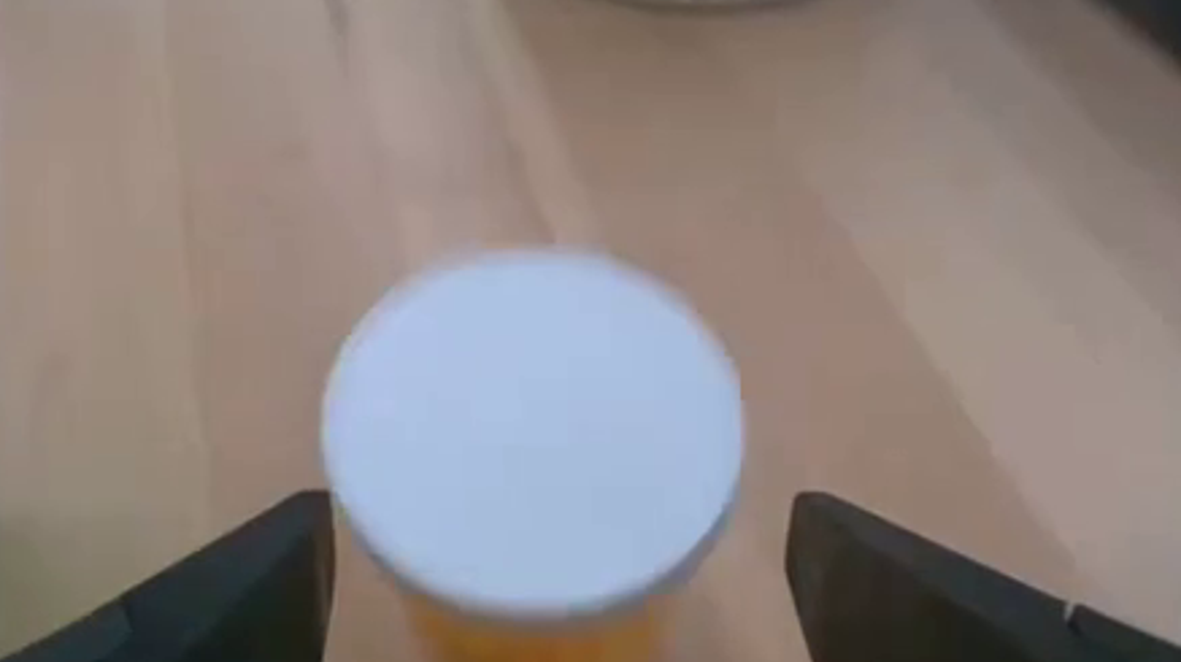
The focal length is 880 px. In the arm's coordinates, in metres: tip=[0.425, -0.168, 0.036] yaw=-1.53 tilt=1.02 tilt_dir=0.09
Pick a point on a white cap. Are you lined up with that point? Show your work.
White cap: at (539, 414)
Where the gripper would land if lowered vertically: (560, 559)
Gap right in the image ≈ -0.002 m
Gap up in the image ≈ 0.004 m
Image right, in the arm's axes = (cos(yaw), sin(yaw)) = (cos(-1.53), sin(-1.53)) = (0.041, -0.999)
Image up, in the arm's axes = (-sin(yaw), cos(yaw)) = (0.999, 0.041)
Move = gap right · image right + gap up · image up = -0.002 · (0.041, -0.999) + 0.004 · (0.999, 0.041) = (0.004, 0.002) m
New position = tip + move = (0.425, -0.168) + (0.004, 0.002) = (0.429, -0.166) m
Length of the move = √(0.004² + 0.002²) = 0.004 m
Lined up (within 0.02 m)? 0.004 < 0.02, so yes
